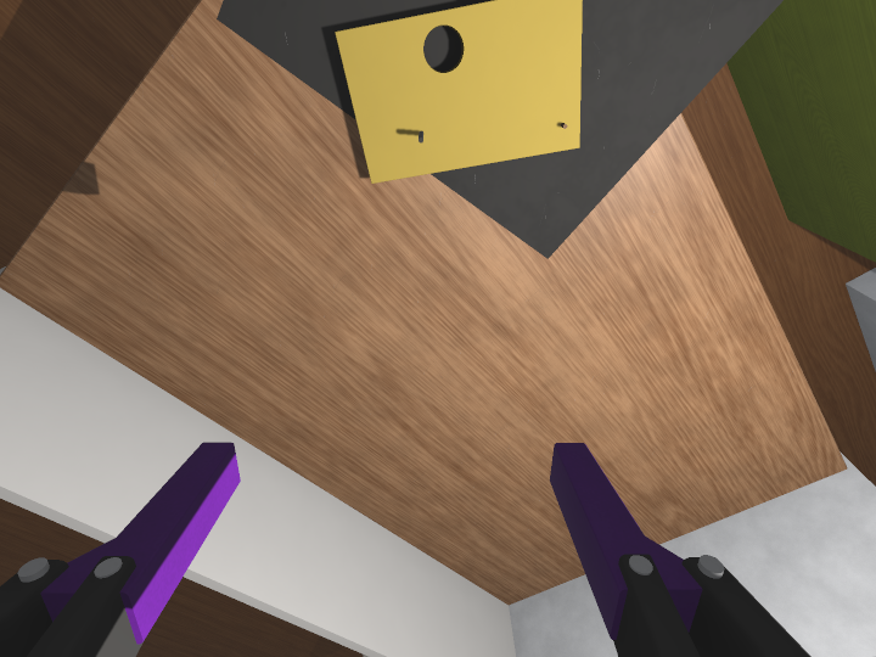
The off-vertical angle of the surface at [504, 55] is 90°.
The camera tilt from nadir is 33°.
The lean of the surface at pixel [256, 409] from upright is 90°.
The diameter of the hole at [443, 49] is 3.6 centimetres.
